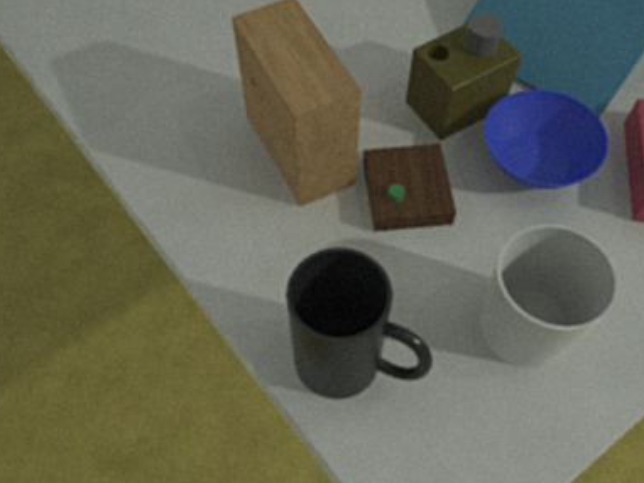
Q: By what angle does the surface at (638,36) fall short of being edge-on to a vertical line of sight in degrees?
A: ~60 degrees.
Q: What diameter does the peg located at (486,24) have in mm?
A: ~29 mm.
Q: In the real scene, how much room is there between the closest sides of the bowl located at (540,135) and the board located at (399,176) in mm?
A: ~38 mm.
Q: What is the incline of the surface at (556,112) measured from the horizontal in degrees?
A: ~57 degrees.
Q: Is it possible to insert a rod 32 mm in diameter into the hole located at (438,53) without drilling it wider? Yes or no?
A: No.
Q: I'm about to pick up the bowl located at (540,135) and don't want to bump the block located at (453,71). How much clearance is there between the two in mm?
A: ~12 mm.
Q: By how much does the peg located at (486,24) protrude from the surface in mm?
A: ~22 mm.
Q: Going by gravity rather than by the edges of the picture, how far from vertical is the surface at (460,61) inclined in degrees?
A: ~89 degrees.
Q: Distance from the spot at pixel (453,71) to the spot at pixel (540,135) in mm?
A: ~109 mm.
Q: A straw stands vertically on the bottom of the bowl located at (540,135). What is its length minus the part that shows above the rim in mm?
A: ~33 mm.
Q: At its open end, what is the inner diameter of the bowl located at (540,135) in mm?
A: ~104 mm.
